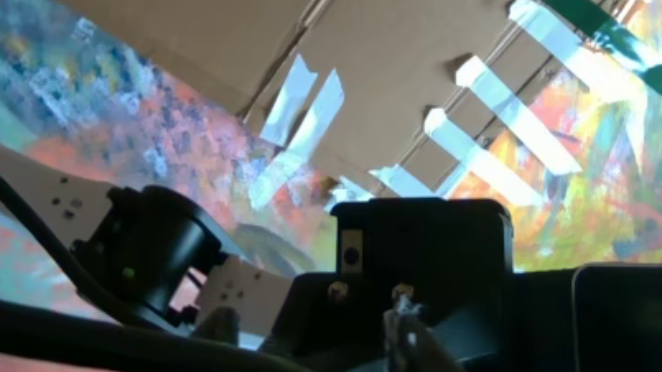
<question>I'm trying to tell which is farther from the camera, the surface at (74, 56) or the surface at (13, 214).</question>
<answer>the surface at (74, 56)</answer>
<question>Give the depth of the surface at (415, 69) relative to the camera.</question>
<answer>976 mm</answer>
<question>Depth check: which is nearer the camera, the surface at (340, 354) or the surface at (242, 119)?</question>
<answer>the surface at (340, 354)</answer>
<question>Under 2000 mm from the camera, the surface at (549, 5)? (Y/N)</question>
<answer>Y</answer>
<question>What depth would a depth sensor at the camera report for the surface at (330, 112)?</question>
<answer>1018 mm</answer>
